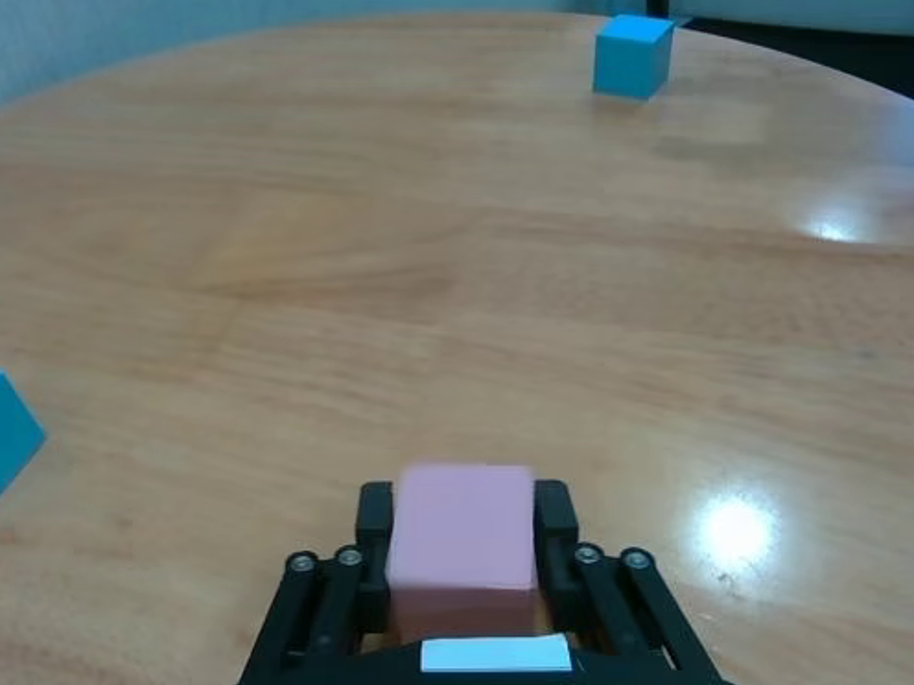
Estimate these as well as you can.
The width across the blue cube at column 634, row 45 works out to 3.8 cm.
The depth of the pink block is 14.9 cm.
The small white label sits 10.6 cm from the camera.
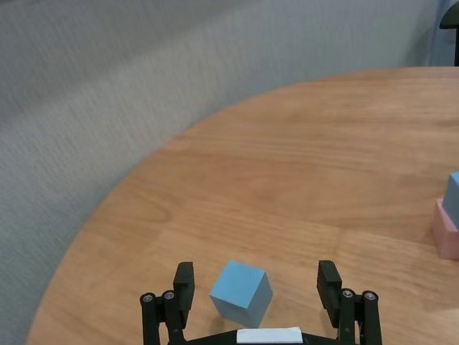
The width across the blue block at column 242, row 292 works out to 4.1 cm.
The depth of the small white label is 11.4 cm.
The blue block at column 242, row 292 sits 20.7 cm from the camera.
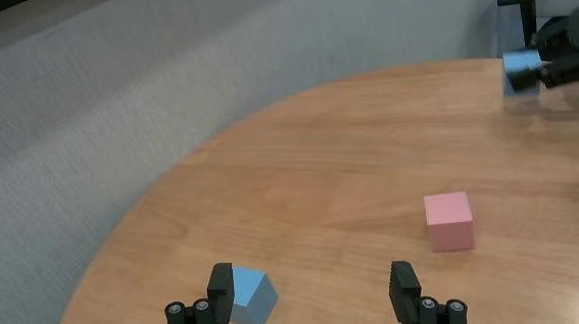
The width across the pink cube works out to 2.9 cm.
The depth of the pink cube is 28.3 cm.
The blue block at column 255, row 298 sits 28.4 cm from the camera.
